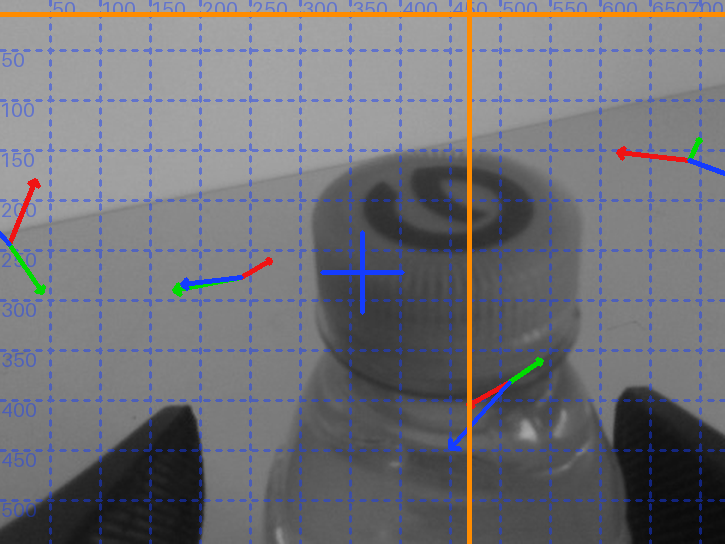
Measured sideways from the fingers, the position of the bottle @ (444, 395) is 19 mm right.
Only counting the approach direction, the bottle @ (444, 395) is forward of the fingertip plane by 145 mm.
